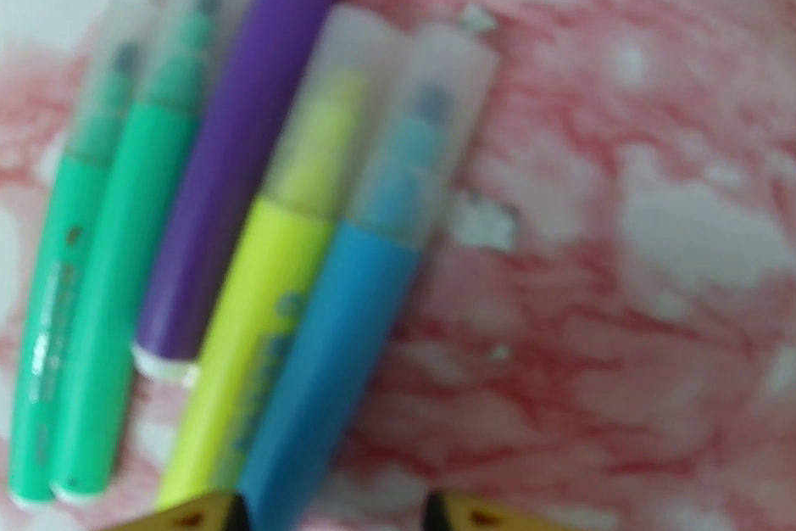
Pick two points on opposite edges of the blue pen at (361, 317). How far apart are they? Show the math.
True size ≈ 1.5 cm
Opposite edges: (310, 296), (391, 329)
Size in the image = sqrt((391 - 310)^2 + (329 - 296)^2) = 87 px
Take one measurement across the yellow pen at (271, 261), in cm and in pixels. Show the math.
True size ≈ 1.4 cm
Opposite edges: (237, 248), (314, 278)
Size in the image = sqrt((314 - 237)^2 + (278 - 248)^2) = 83 px
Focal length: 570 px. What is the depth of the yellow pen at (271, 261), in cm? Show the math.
Distance from the camera = focal length * true size / size in the image = 570 * 1.4 / 83 = 9.6 cm
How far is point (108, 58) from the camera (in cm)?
10.8
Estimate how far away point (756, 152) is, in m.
0.08
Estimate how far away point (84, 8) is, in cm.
12.1
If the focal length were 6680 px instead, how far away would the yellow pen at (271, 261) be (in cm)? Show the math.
Distance from the camera = focal length * true size / size in the image = 6680 * 1.4 / 83 = 112.7 cm
